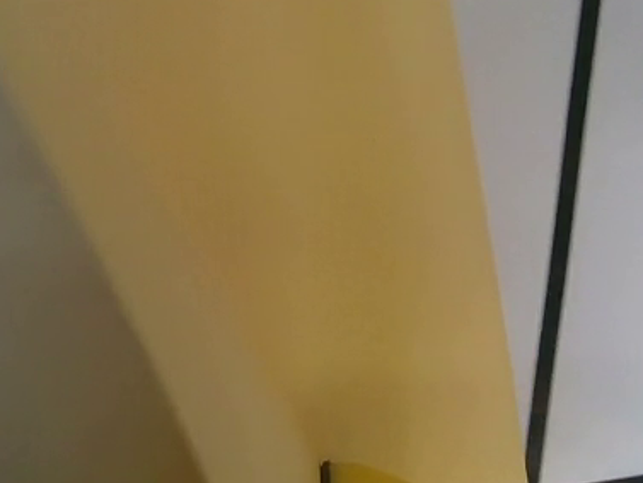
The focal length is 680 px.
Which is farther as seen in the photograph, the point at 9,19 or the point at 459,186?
the point at 459,186

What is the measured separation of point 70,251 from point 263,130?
1.06 inches

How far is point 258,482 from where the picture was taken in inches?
3.29

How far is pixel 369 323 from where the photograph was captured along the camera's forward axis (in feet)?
0.301

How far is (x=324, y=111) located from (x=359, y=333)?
0.098 feet

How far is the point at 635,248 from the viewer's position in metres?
0.110

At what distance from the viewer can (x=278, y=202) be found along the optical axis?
0.085 meters

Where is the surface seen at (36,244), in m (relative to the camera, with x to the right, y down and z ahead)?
(-0.032, 0.000, 0.075)

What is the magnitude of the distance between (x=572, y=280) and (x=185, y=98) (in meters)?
0.066

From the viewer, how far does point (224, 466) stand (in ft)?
0.285

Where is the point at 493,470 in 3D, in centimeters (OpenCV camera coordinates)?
(2.7, 3.6, 10.5)

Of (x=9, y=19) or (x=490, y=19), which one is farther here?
(x=490, y=19)

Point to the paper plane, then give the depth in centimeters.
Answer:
[273,180], 8.4 centimeters

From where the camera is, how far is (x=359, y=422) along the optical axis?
0.307ft

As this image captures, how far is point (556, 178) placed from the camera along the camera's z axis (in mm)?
102

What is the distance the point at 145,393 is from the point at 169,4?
0.152ft

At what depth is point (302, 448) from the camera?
91 millimetres
